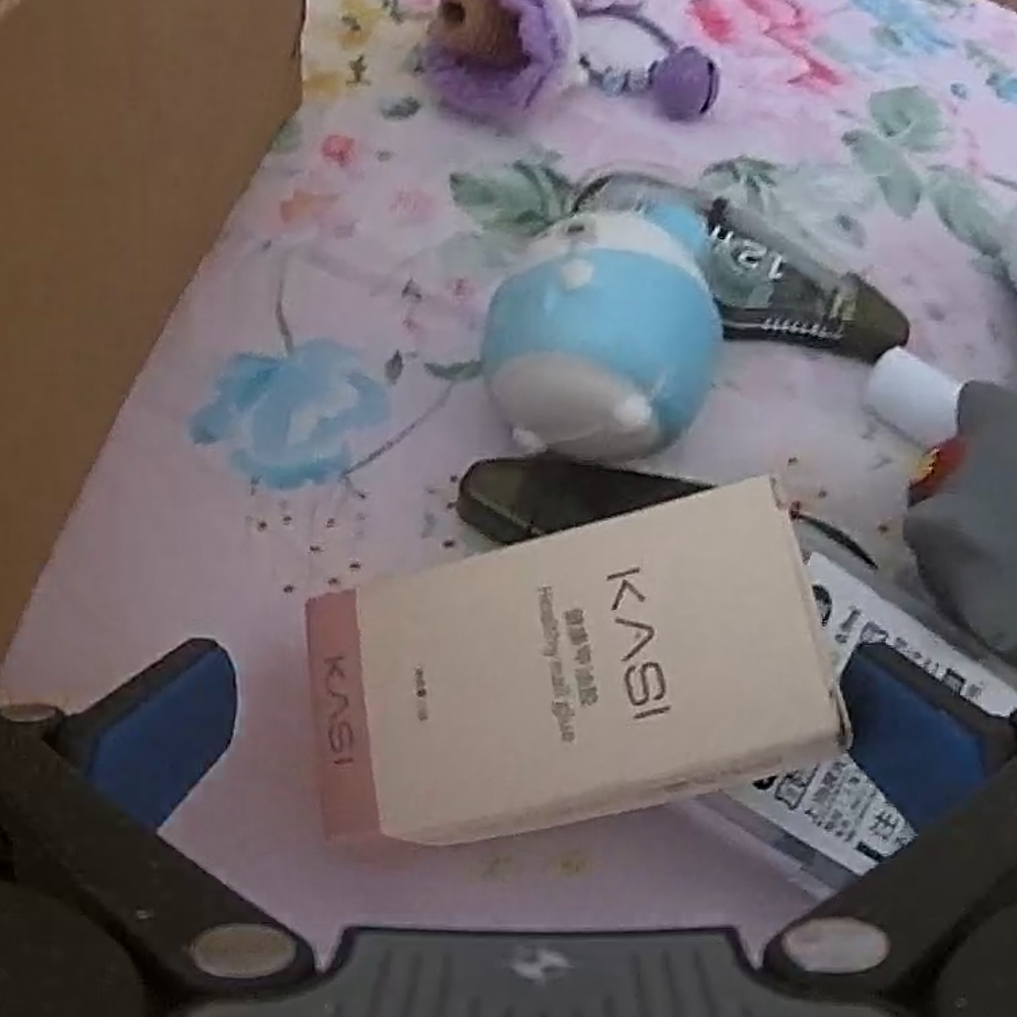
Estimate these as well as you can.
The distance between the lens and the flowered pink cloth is 20.3 cm.
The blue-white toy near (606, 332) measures 4.4 cm across.
